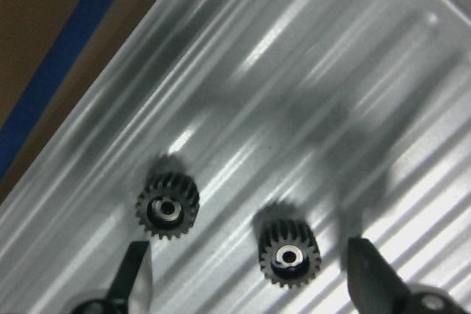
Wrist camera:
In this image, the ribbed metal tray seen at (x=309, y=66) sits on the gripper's right.
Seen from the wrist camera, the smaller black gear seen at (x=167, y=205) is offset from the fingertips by 30 mm left.
